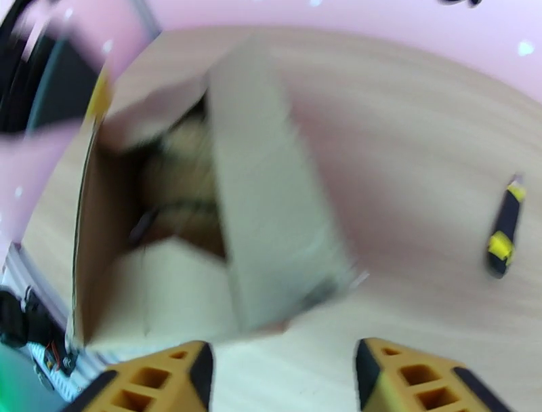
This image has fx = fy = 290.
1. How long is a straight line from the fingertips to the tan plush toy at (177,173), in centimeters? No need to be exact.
22 centimeters
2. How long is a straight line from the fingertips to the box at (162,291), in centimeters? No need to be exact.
11 centimeters
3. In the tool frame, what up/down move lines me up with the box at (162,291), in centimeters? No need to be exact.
3 centimeters down
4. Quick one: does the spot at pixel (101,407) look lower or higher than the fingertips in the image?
lower
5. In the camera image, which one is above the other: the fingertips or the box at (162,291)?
the box at (162,291)
